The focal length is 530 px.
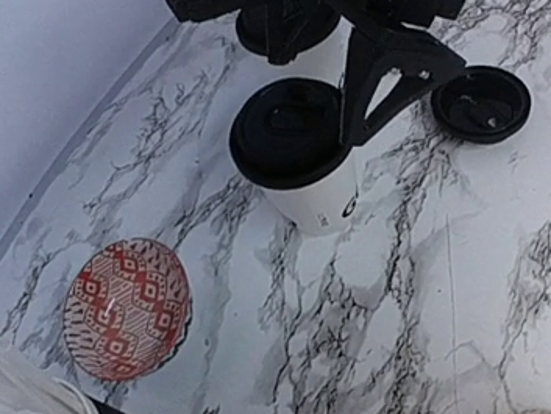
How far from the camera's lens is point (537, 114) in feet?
1.432

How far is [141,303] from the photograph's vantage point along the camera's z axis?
17.56 inches

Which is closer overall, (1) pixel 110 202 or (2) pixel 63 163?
(1) pixel 110 202

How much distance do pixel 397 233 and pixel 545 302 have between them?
131 millimetres

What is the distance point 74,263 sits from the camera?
0.505 m

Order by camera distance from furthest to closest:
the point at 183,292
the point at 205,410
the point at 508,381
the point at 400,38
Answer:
the point at 183,292
the point at 205,410
the point at 508,381
the point at 400,38

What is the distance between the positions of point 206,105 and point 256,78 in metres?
0.059

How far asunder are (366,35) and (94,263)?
0.987 ft

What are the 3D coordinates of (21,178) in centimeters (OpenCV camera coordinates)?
(-29.9, -3.7, 57.2)

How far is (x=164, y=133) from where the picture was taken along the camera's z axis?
55.1 cm

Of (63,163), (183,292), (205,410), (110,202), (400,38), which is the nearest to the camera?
(400,38)

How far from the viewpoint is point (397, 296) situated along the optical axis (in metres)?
0.394

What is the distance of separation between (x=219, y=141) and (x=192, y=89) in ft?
0.291

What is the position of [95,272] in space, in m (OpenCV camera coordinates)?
(-0.155, 0.053, 0.433)

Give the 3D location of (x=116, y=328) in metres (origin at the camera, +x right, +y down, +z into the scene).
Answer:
(-0.140, 0.102, 0.436)

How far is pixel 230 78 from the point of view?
563 mm

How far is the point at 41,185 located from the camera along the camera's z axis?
57.5 cm

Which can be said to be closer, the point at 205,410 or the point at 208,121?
the point at 205,410

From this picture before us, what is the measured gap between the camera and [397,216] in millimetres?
427

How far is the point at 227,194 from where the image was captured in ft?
1.599

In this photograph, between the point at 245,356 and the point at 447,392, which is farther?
the point at 245,356

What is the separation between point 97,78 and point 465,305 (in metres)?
0.494

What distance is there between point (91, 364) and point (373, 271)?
238mm
